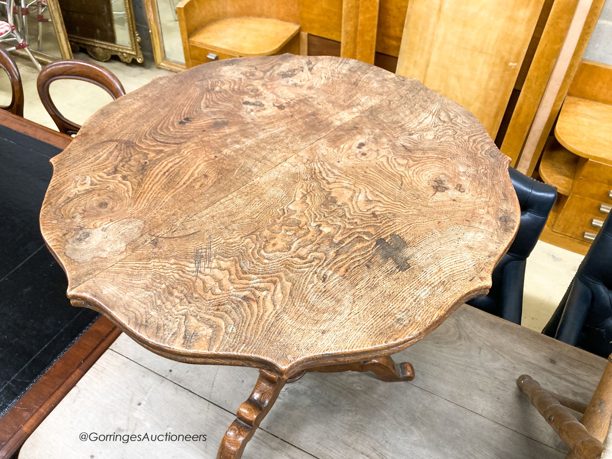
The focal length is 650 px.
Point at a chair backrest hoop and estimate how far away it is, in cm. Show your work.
Location: (74, 74)
Edge pixels: (40, 98), (112, 72)
Apparent span = sqrt((112 - 40)^2 + (98 - 72)^2) = 77 px
Real span: about 36.0 cm
Distance = focal length * real span / apparent span = 650 * 36.0 / 77 = 303.9 cm
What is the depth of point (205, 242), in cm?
208.1
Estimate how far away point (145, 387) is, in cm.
271.3
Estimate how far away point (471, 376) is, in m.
2.79
